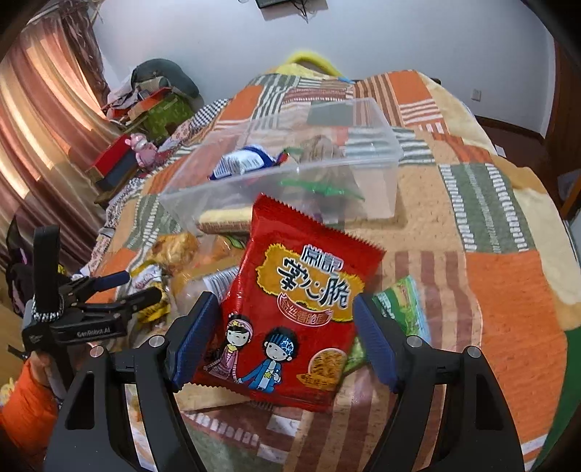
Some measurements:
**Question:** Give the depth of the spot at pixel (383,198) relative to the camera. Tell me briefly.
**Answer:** From where the picture was taken, the spot at pixel (383,198) is about 0.186 m away.

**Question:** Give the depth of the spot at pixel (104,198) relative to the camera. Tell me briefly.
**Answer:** From where the picture was taken, the spot at pixel (104,198) is about 0.872 m away.

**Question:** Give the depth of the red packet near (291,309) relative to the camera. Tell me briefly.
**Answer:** From where the picture was taken, the red packet near (291,309) is about 0.110 m away.

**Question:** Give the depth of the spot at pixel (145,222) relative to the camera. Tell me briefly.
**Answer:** From where the picture was taken, the spot at pixel (145,222) is about 0.362 m away.

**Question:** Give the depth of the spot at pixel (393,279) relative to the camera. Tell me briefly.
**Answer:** From where the picture was taken, the spot at pixel (393,279) is about 0.161 m away.

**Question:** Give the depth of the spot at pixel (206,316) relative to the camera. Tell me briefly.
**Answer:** From where the picture was taken, the spot at pixel (206,316) is about 0.092 m away.

